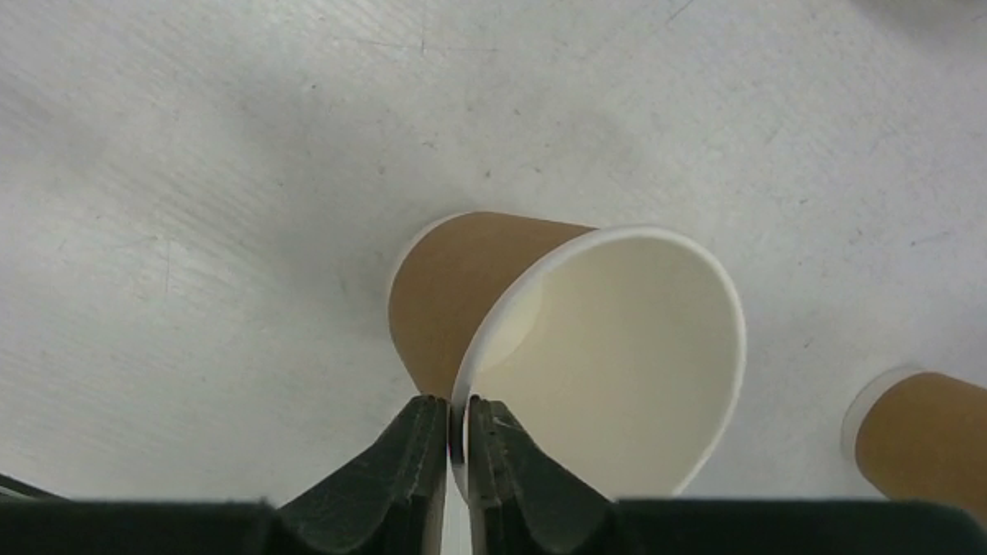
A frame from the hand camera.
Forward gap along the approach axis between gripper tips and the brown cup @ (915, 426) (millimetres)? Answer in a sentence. The axial distance from the jaws to the brown cup @ (915, 426) is 67 mm.
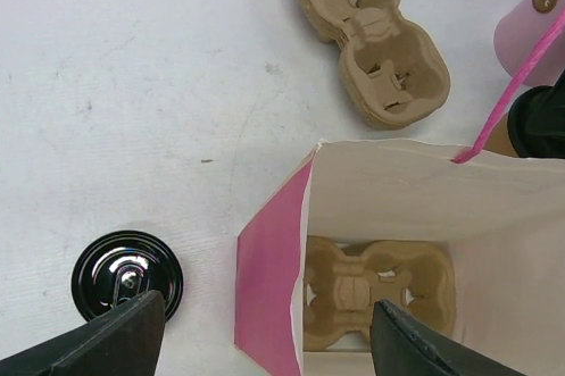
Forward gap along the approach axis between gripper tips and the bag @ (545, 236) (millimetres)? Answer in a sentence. The axial distance from the jaws to the bag @ (545, 236) is 147 mm.
